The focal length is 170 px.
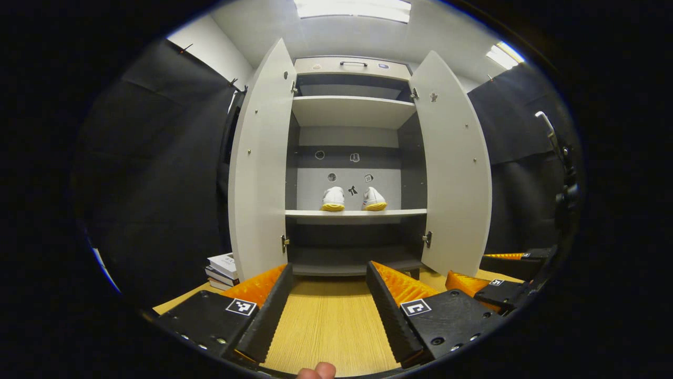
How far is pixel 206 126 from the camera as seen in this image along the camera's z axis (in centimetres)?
67.8

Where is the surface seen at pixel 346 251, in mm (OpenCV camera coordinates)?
(42, 261, 621)

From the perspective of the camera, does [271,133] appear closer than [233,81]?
Yes

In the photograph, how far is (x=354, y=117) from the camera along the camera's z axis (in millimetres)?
632

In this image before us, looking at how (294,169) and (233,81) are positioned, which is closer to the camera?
(294,169)

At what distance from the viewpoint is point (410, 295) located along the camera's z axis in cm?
8.3

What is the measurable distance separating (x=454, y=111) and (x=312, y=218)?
671mm

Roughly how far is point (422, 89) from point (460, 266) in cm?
59.7

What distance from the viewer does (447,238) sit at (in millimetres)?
348

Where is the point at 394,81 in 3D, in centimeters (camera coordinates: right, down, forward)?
(24.4, -51.9, 51.6)

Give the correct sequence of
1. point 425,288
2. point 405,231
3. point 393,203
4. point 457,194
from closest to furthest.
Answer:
point 425,288 → point 457,194 → point 405,231 → point 393,203

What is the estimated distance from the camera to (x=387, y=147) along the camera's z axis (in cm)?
73.8

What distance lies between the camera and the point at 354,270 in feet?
1.450

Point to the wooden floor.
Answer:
(326,321)

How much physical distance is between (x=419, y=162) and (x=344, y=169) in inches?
13.02

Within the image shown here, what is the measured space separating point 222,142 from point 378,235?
42.01 inches

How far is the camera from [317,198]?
2.417ft

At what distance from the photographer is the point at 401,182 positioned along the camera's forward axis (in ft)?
2.376
